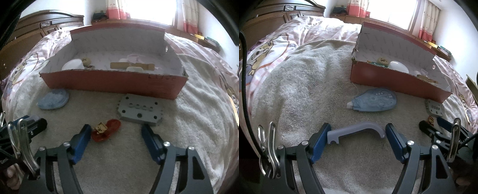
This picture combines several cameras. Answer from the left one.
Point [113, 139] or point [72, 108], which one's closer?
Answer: Point [113, 139].
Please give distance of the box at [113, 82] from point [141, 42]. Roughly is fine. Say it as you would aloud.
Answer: Seventeen centimetres.
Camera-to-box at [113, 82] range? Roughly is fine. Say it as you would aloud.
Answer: Thirteen centimetres.
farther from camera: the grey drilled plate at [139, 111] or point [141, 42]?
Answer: Point [141, 42].
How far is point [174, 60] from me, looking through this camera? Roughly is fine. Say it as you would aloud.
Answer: Fifteen centimetres.
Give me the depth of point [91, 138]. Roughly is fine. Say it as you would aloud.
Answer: Eleven centimetres.
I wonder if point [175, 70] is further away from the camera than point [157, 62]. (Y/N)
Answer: N.
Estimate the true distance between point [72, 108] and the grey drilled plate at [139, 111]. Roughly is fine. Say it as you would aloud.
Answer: Eleven centimetres.
